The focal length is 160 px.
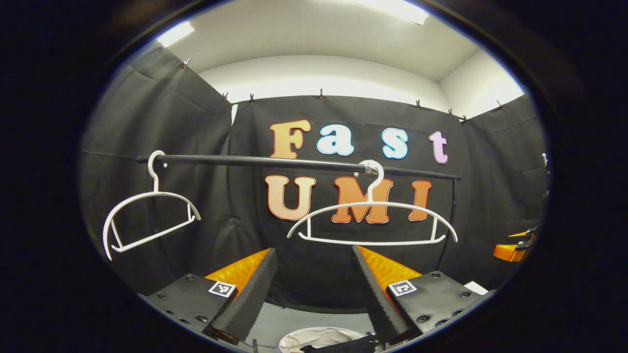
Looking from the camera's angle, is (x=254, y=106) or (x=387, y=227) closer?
(x=387, y=227)

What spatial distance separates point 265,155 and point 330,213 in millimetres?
601

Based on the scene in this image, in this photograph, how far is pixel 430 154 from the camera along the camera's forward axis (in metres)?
0.827

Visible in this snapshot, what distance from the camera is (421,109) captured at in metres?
0.866

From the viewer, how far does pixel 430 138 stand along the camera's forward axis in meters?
0.825

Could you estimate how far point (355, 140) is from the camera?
36.95 inches

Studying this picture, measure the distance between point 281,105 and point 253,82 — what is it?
56.4 cm

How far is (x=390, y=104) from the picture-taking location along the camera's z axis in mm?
915

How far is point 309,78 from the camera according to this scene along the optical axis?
112.8 cm

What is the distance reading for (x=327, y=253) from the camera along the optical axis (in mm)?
899

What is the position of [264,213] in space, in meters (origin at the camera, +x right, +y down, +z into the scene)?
(-0.324, 0.259, 0.971)

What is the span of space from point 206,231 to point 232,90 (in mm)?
1452

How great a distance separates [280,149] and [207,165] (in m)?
0.484

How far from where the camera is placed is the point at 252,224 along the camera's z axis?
95.8cm

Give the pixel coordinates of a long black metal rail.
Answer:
(294, 163)

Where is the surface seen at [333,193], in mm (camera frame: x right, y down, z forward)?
(120, 98, 915)

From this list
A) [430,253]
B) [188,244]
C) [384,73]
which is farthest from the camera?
[384,73]

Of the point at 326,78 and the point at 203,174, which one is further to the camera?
the point at 326,78
